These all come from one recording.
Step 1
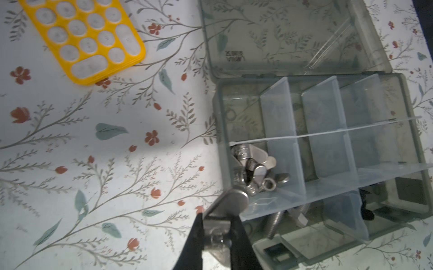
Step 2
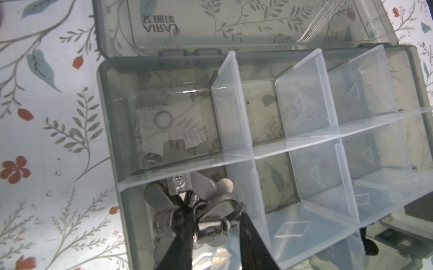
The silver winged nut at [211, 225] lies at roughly 9.3 cm from the camera.
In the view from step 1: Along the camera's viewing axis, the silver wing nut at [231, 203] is 9.1 cm out.
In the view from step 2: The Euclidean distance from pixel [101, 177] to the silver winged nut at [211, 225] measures 9.3 cm.
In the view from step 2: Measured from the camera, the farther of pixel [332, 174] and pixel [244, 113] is pixel [332, 174].
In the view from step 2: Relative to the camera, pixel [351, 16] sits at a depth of 21.3 cm.
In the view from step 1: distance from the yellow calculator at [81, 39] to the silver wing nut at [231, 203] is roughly 21.7 cm
